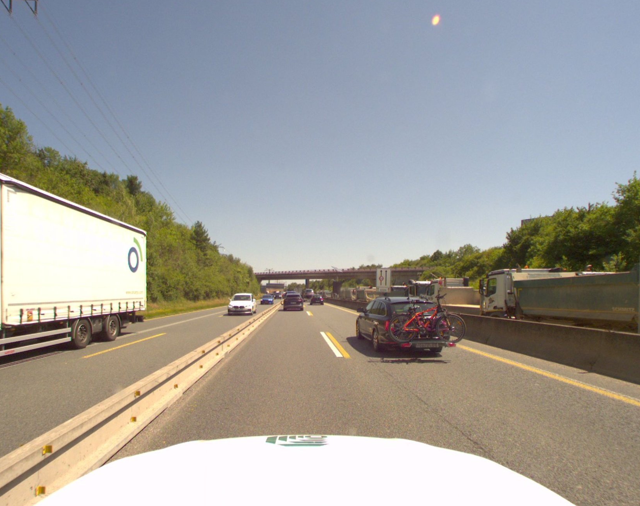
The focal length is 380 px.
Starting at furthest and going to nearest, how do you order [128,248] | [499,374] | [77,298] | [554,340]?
[128,248]
[77,298]
[554,340]
[499,374]

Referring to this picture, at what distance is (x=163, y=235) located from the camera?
157ft

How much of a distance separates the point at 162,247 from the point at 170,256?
142 centimetres

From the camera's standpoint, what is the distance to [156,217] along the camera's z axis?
47304 mm

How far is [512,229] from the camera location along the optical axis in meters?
67.7

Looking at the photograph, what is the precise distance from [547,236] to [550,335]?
53.8m

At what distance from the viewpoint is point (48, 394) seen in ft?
17.4

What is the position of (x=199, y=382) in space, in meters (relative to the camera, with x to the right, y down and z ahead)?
(-2.15, 2.25, 6.31)

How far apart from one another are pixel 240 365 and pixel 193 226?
69.3 meters

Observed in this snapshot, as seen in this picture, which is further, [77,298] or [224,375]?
[77,298]

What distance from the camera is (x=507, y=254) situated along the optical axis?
6991 cm

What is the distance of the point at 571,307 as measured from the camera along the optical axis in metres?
12.4

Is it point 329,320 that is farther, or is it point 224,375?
point 329,320

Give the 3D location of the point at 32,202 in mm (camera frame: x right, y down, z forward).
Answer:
(-6633, -1139, 8300)

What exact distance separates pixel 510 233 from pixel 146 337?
66744mm

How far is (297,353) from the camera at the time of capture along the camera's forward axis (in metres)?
9.56

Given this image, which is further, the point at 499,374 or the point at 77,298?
the point at 77,298

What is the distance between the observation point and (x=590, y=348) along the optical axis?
26.2 ft

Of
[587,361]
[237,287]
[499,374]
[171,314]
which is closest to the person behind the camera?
[499,374]

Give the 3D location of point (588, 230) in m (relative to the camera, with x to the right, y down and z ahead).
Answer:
(28.90, -2.17, 43.90)

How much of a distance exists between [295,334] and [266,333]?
4.22ft

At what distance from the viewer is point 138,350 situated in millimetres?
9767

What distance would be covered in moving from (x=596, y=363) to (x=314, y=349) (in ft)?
20.2
